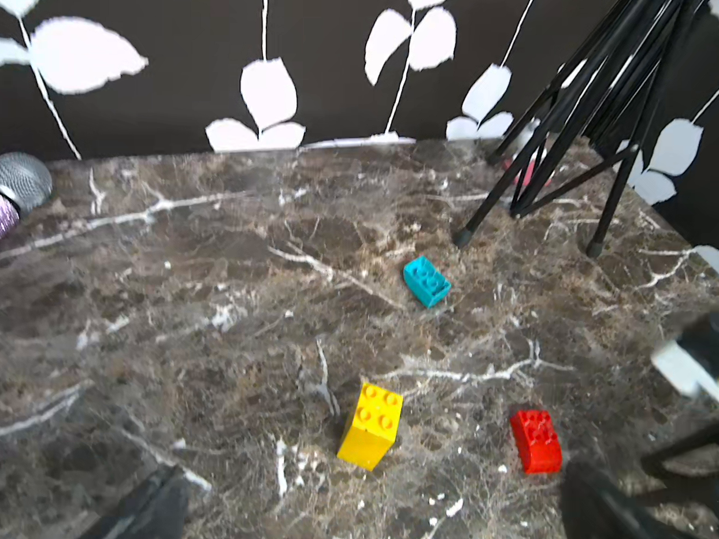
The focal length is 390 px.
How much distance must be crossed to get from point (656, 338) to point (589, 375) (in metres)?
0.13

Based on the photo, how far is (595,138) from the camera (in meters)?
0.78

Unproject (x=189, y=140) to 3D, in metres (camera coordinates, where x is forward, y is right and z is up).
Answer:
(0.532, -0.231, 0.166)

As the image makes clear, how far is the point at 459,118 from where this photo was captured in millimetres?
668

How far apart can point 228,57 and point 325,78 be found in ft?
0.42

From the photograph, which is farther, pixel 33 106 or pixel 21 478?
pixel 33 106

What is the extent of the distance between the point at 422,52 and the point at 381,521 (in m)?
0.54

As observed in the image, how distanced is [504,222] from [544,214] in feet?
0.26

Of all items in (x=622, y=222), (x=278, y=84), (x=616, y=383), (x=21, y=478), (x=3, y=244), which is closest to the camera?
(x=21, y=478)

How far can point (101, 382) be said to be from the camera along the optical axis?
33.0 cm

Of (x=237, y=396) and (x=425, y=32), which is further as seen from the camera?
(x=425, y=32)

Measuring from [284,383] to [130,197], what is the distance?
278 mm

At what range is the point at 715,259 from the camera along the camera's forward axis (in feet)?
2.13

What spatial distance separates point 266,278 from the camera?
1.383ft

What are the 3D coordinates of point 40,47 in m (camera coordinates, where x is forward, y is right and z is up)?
(0.403, -0.329, 0.216)

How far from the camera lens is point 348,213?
505 mm

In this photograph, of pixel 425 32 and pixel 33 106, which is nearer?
pixel 33 106

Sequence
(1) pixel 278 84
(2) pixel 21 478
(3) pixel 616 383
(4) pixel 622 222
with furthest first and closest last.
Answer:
(4) pixel 622 222, (1) pixel 278 84, (3) pixel 616 383, (2) pixel 21 478

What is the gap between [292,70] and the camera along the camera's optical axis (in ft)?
1.69

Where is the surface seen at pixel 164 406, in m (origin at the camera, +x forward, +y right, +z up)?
(0.328, -0.161, -0.106)

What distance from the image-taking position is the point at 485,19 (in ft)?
1.80

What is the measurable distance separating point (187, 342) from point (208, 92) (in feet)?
1.00

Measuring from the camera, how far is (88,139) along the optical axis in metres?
0.49
